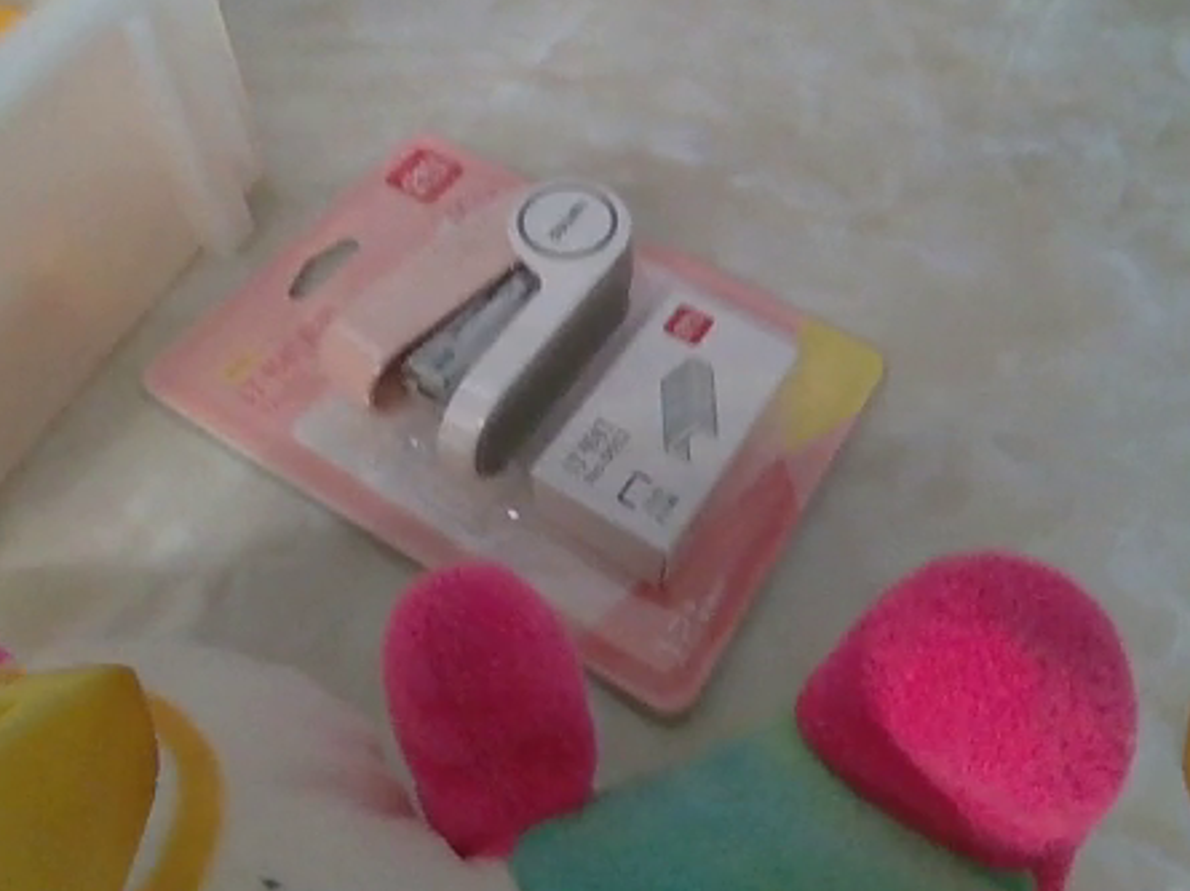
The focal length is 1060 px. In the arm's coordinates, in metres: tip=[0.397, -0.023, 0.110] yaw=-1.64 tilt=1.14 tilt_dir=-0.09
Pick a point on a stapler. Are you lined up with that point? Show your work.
Stapler: pixel (522, 378)
Going straight down, the gripper lands at: (660, 835)
Error right in the image ≈ -0.025 m
Error up in the image ≈ 0.087 m
Image right, in the arm's axes = (cos(yaw), sin(yaw)) = (cos(-1.64), sin(-1.64)) = (-0.069, -0.998)
Image up, in the arm's axes = (-sin(yaw), cos(yaw)) = (0.998, -0.069)
Move = error right × image right + error up × image up = -0.025 × (-0.069, -0.998) + 0.087 × (0.998, -0.069) = (0.089, 0.019) m
Target = tip + move = (0.397, -0.023) + (0.089, 0.019) = (0.486, -0.004) m
Length of the move = √(0.089² + 0.019²) = 0.091 m
Lined up (within 0.02 m)? 0.091 ≥ 0.02, so no
